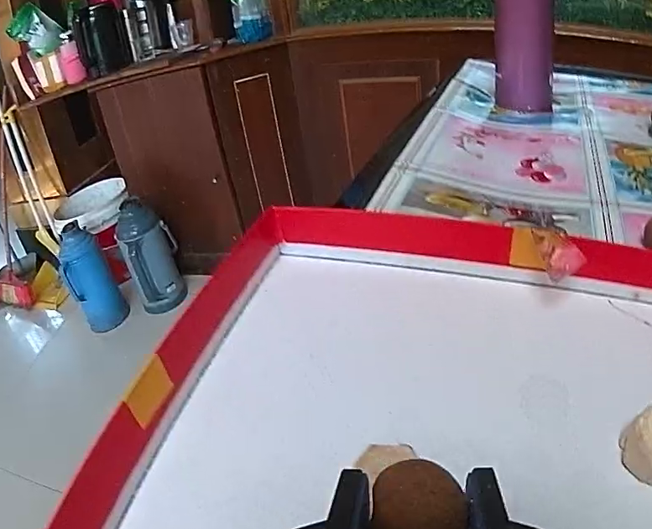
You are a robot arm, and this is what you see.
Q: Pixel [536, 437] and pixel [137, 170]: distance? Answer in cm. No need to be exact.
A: Roughly 162 centimeters.
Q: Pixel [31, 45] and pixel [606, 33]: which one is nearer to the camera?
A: Pixel [606, 33].
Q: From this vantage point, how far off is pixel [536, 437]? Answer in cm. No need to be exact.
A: Roughly 17 centimeters.
